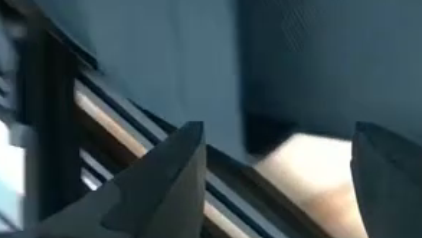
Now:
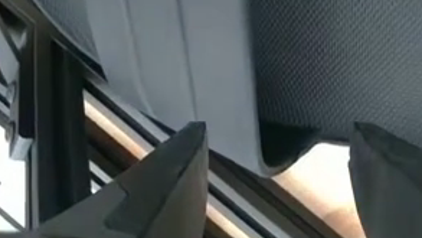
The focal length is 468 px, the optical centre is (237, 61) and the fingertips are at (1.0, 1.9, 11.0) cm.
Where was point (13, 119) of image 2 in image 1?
[10, 106]
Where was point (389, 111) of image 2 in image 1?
[366, 108]
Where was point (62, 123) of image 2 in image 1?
[56, 112]
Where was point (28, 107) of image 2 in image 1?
[24, 96]
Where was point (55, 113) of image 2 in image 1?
[48, 102]
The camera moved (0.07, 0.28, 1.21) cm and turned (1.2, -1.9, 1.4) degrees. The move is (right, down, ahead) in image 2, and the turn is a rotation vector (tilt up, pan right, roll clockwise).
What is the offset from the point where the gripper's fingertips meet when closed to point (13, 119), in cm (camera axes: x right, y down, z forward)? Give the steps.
In image 1: (10, 106)
Lens distortion: small, but the point shifts too little to triangulate reliably
Depth by eye ≈ 18.2 cm
Right of the camera = (x - centre x) * depth / focal length = (13 - 237) * 18.2 / 468 = -8.7 cm
Down from the camera = (y - centre y) * depth / focal length = (119 - 61) * 18.2 / 468 = 2.3 cm
Offset = (right, down, depth) - fingertips = (-8.7, 2.3, 18.2) - (1.0, 1.9, 11.0) = (-9.7, 0.4, 7.2) cm
If I closed now, would that point be between the fingertips? no
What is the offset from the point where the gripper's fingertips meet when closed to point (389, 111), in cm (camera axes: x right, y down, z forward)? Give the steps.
In image 1: (366, 108)
Lens distortion: small
With the camera's turn undone = (366, 108) rotated by (-1.2, 1.9, -1.4) degrees = (384, 115)
Shift in x = 384 - 389 = -5 px, too small to triangulate
Depth by eye ≈ 15.2 cm
Right of the camera = (x - centre x) * depth / focal length = (389 - 237) * 15.2 / 468 = 4.9 cm
Down from the camera = (y - centre y) * depth / focal length = (111 - 61) * 15.2 / 468 = 1.6 cm
Offset = (right, down, depth) - fingertips = (4.9, 1.6, 15.2) - (1.0, 1.9, 11.0) = (3.9, -0.3, 4.2) cm
If I closed now, would that point be between the fingertips? no
